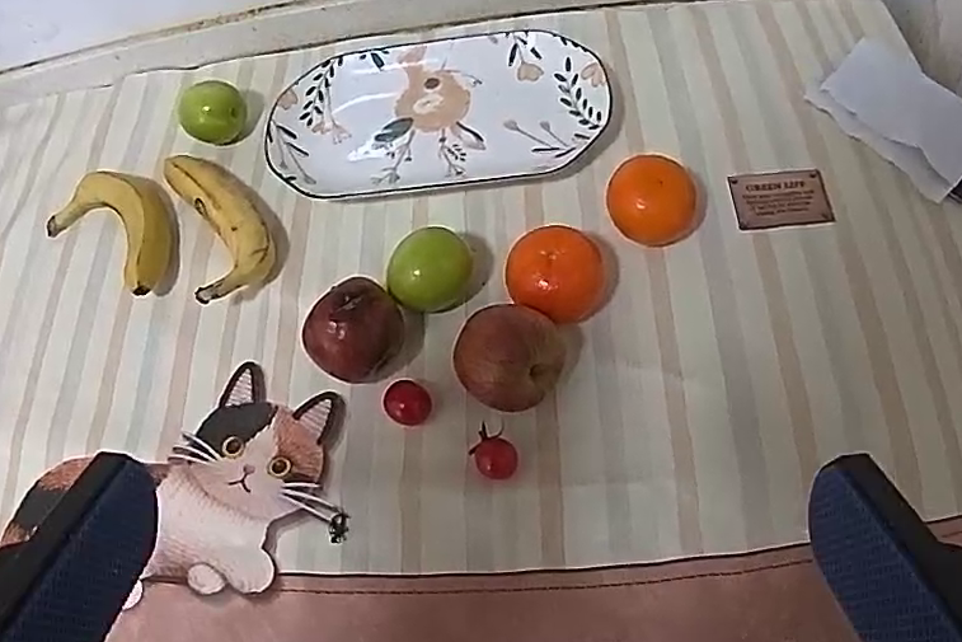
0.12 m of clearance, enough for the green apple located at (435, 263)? yes
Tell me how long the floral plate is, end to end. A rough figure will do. ~0.28 m
